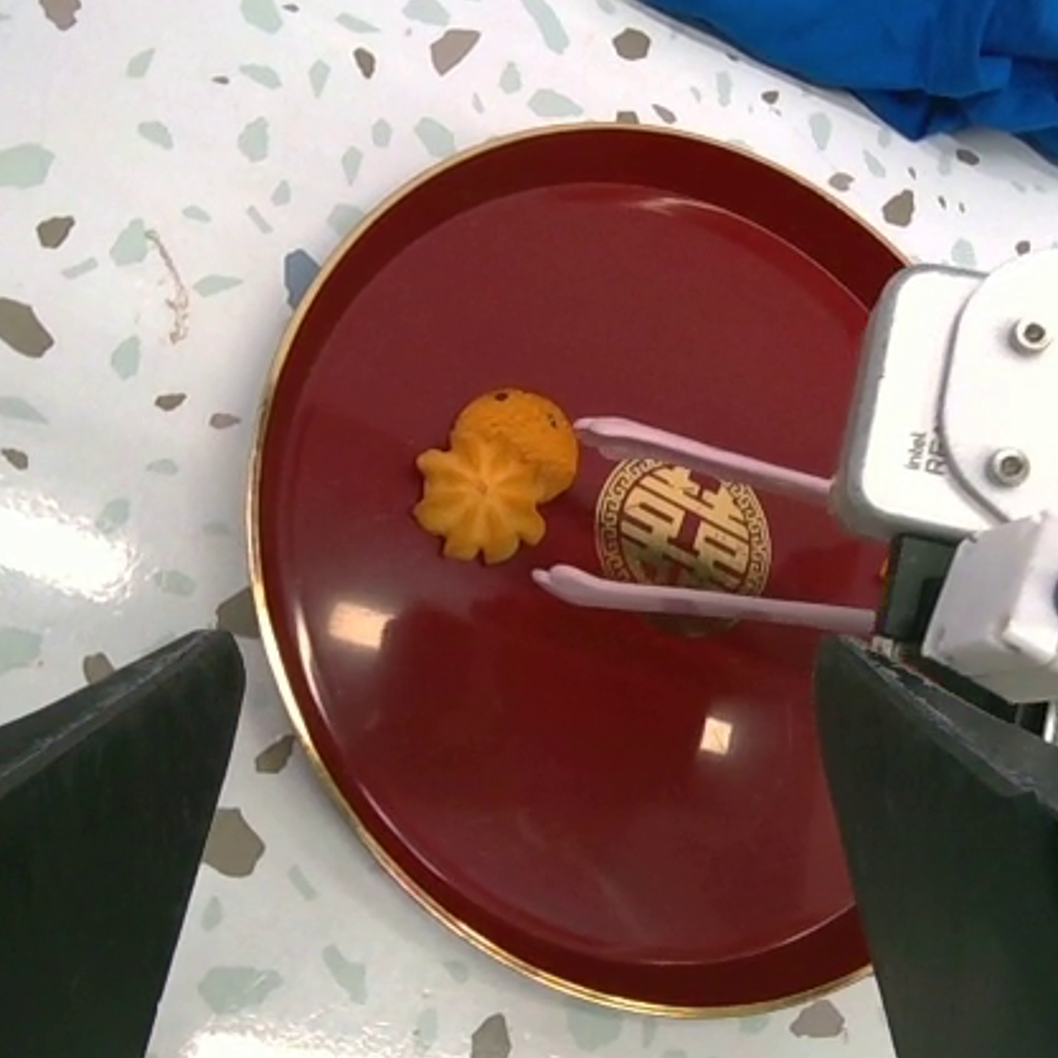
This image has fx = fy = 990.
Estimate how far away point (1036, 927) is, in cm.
8.1
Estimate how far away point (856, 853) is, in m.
0.13
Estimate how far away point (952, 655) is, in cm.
13.0
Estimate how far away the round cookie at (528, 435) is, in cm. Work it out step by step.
Real size: about 4.2 cm
Opposite edges: (466, 409), (580, 457)
Size in the image = sqrt((580 - 466)^2 + (457 - 409)^2) = 124 px
Depth = focal length * real size / size in the image = 990 * 4.2 / 124 = 33.5 cm
